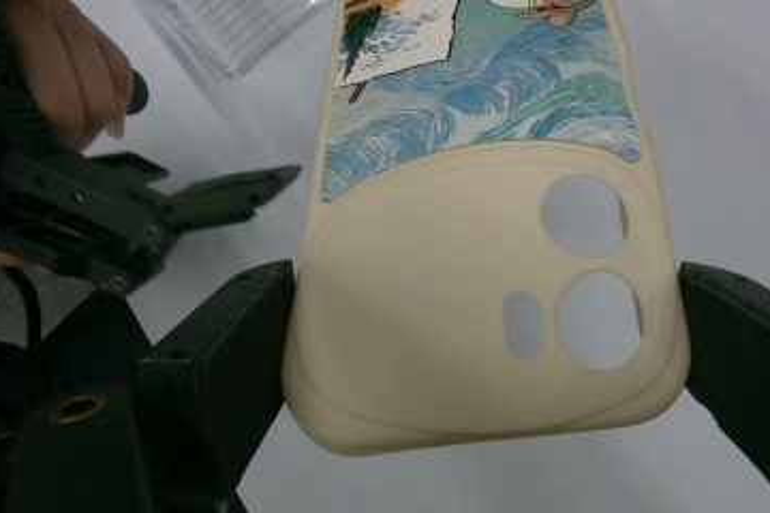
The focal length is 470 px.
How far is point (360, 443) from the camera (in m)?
0.08
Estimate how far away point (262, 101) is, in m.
0.29
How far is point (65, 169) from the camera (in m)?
0.15
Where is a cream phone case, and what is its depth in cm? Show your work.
Position in the image: (482, 112)
Opposite edges: (306, 227), (666, 227)
Size in pixels = 666 − 306 = 360 px
Actual size ≈ 6.7 cm
Distance from the camera = focal length × actual size / size in pixels = 470 × 6.7 / 360 = 8.7 cm
